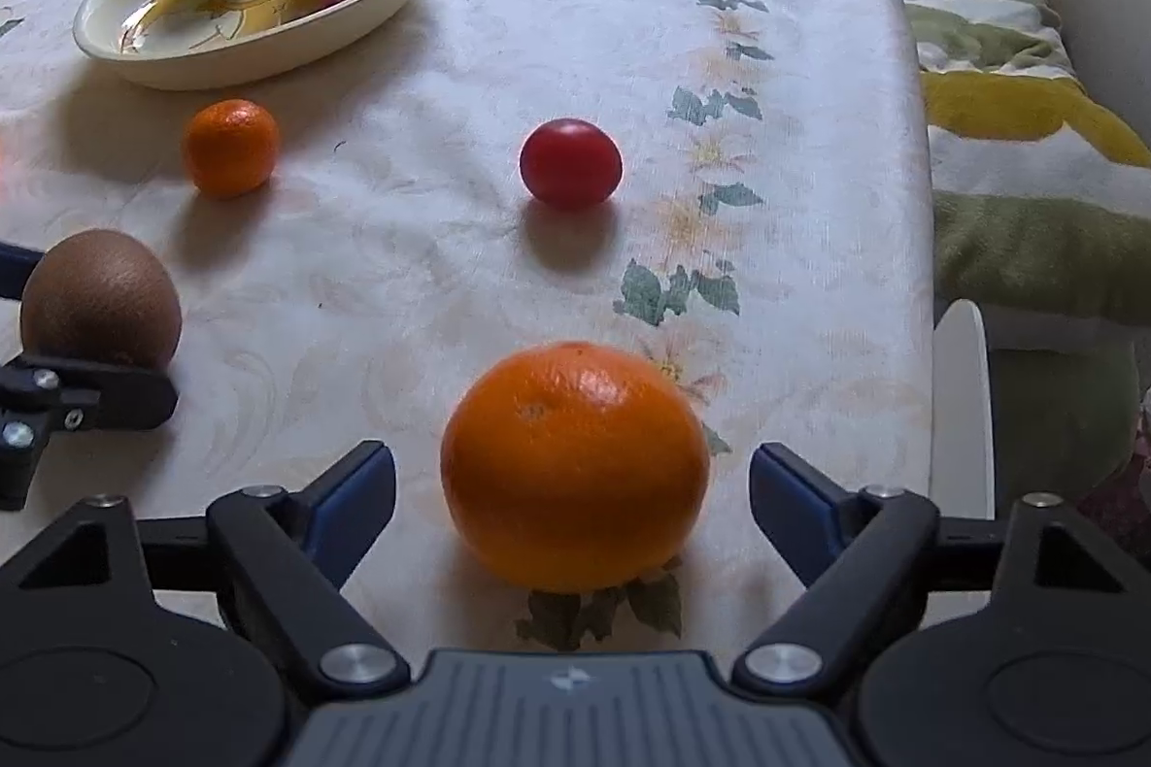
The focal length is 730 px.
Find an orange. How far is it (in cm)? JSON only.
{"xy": [575, 463], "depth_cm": 13.3}
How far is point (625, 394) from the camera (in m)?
0.142
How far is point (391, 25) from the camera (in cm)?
31.5
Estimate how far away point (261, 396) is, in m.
0.189
